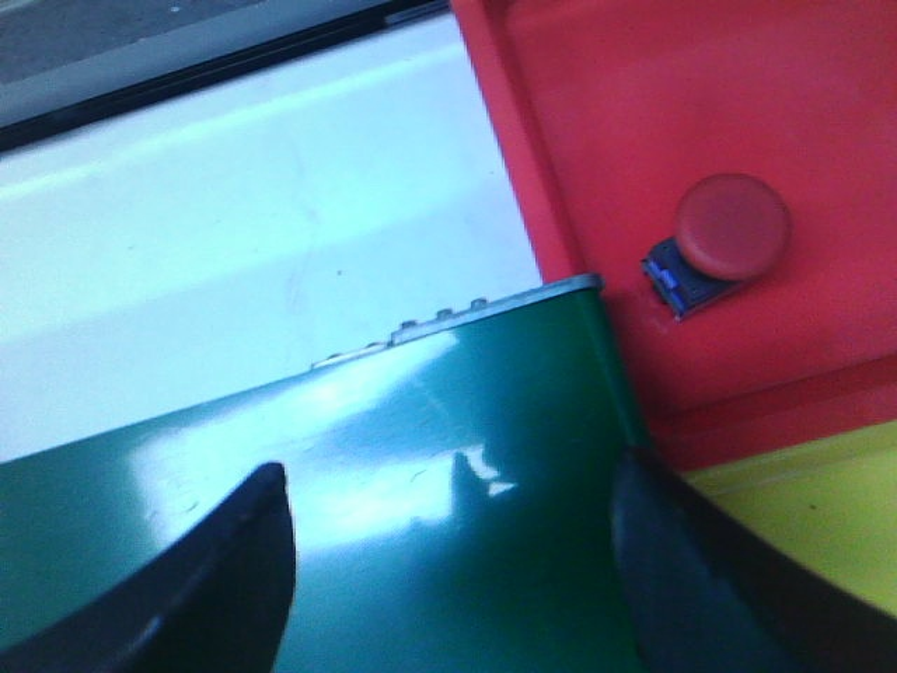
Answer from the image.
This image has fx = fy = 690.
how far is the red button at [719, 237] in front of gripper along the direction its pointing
~13.4 cm.

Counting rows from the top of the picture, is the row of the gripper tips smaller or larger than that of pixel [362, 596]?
Smaller.

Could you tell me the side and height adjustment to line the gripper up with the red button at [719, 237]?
9.0 cm right and 1.4 cm up.

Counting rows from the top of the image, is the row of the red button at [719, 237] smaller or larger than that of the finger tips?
Smaller.

